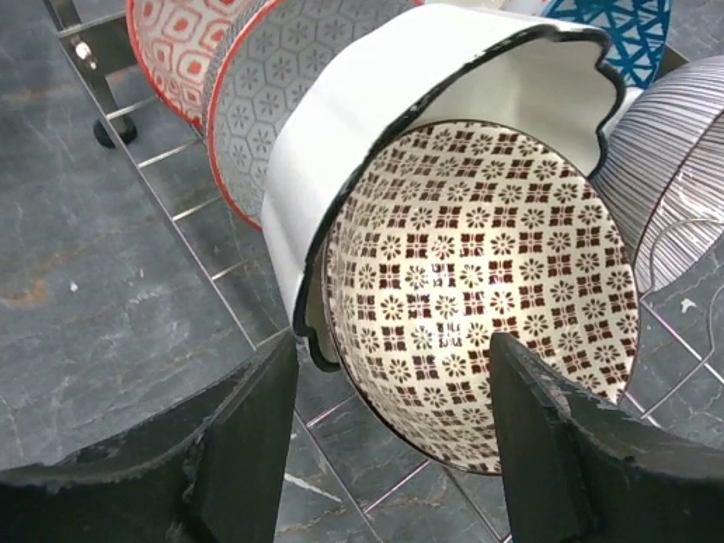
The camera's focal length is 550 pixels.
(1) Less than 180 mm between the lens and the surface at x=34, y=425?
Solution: No.
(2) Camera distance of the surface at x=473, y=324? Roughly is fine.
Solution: Roughly 207 mm.
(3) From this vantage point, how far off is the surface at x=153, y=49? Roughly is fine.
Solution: Roughly 271 mm.
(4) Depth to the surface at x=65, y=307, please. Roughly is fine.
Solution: Roughly 281 mm.
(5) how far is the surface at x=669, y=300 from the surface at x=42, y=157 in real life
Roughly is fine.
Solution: Roughly 371 mm.
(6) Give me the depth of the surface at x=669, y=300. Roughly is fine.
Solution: Roughly 297 mm.
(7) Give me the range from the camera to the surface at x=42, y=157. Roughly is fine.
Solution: Roughly 330 mm.
